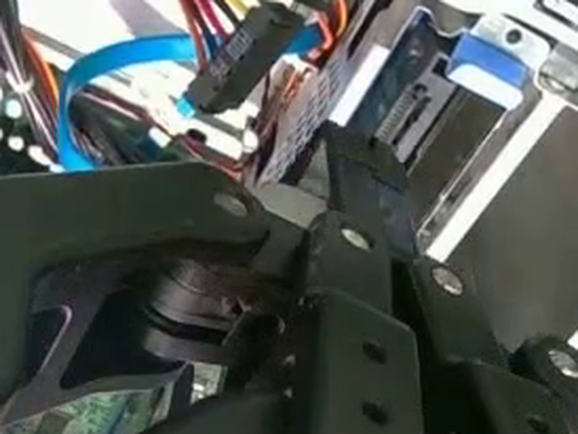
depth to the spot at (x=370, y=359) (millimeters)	93
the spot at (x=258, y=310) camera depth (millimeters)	117
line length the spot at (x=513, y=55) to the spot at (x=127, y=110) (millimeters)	164
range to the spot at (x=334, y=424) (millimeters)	80
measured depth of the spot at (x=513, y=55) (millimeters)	180
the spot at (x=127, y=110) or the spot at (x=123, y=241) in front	spot at (x=123, y=241)
